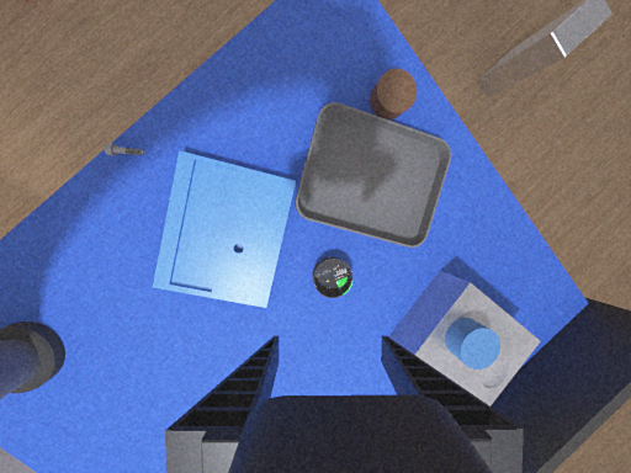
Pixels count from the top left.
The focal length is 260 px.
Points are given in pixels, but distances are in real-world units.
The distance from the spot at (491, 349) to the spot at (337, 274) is 8 inches.
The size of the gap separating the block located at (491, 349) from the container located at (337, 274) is 4 inches.
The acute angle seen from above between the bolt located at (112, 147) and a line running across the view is 4°.
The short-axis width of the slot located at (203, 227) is 2 inches.
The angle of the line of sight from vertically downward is 10°.
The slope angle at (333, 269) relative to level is 0°.
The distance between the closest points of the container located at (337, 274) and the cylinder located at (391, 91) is 8 inches.
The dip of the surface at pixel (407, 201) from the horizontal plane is 0°.
